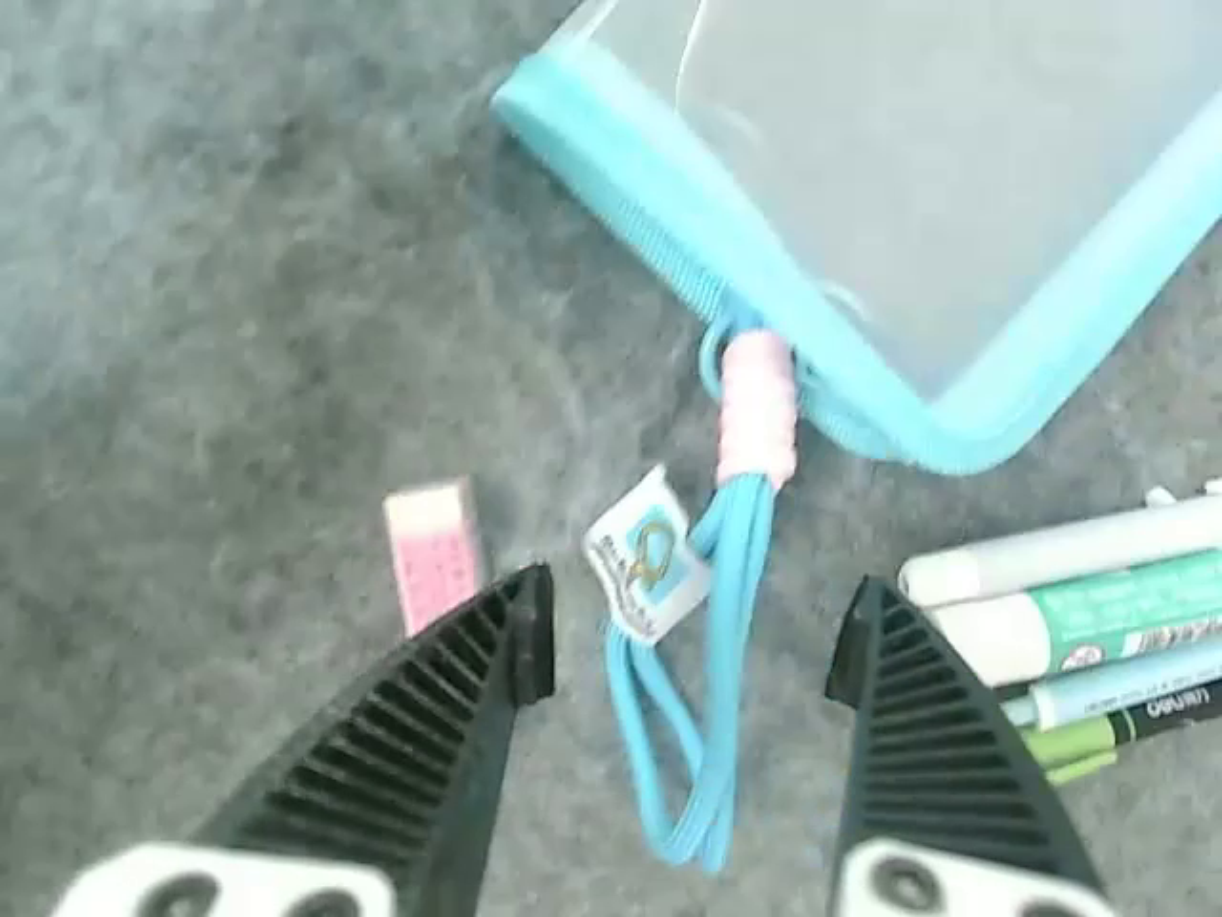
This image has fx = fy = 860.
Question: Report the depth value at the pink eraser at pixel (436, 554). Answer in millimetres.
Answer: The depth is 177 mm.

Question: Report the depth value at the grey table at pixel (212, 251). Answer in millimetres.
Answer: The depth is 181 mm.

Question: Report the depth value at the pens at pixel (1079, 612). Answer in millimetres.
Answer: The depth is 188 mm.

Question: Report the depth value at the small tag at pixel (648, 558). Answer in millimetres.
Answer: The depth is 193 mm.

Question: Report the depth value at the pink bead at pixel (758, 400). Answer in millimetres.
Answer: The depth is 175 mm.

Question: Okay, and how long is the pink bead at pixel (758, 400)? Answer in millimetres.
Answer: Around 30 mm long.

